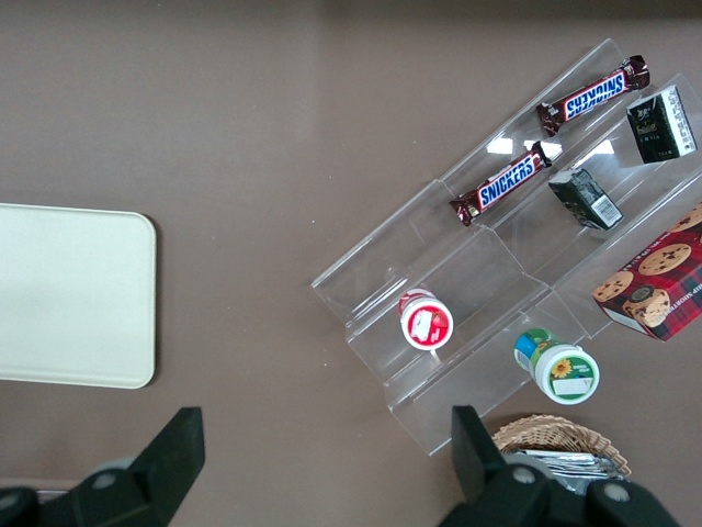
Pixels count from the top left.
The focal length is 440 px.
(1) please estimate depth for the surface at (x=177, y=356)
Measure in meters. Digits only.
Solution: 0.636
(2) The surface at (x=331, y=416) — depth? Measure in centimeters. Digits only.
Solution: 63.8
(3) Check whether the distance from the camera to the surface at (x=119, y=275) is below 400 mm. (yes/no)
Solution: No.
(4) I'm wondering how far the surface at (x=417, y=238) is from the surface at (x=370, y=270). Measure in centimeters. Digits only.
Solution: 7.9
